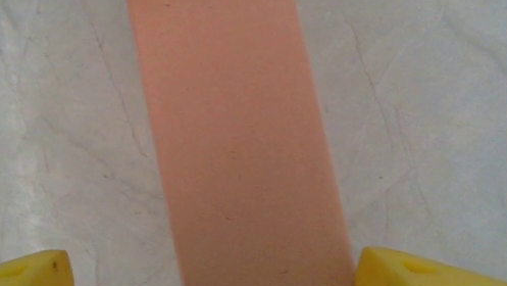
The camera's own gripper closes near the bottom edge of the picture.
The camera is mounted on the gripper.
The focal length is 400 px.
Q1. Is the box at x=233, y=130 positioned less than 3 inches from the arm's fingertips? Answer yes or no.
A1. yes

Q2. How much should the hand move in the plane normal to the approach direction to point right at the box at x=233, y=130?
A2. right by 0.2 inches, up by 1.1 inches

